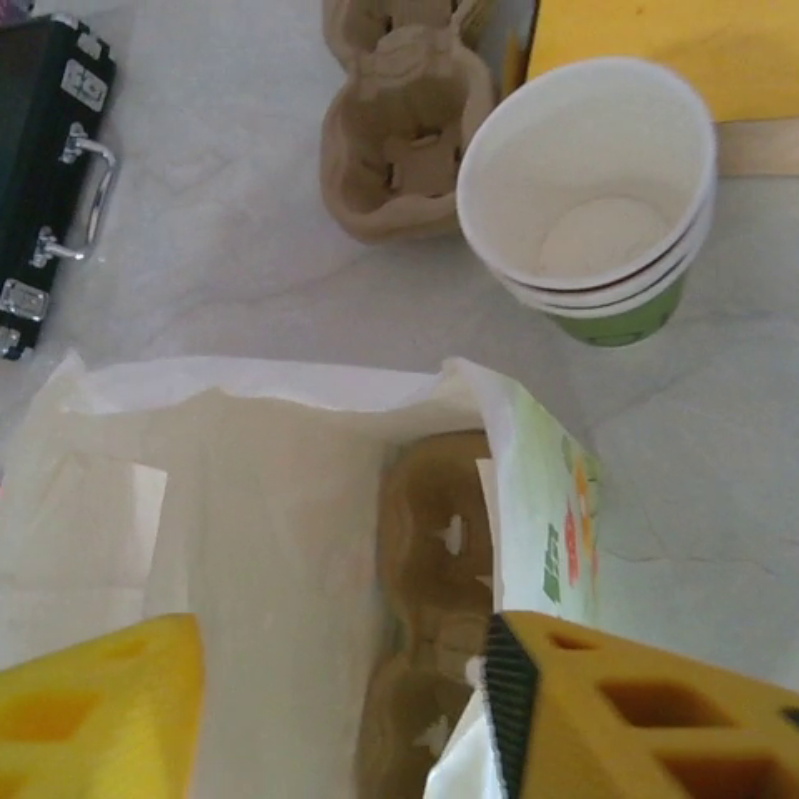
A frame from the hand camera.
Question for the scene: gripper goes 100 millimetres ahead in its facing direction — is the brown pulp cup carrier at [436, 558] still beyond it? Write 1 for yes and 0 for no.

1

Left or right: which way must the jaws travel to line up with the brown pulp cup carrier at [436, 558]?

Right.

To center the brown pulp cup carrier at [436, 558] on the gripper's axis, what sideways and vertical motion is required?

Right by 52 millimetres and down by 158 millimetres.

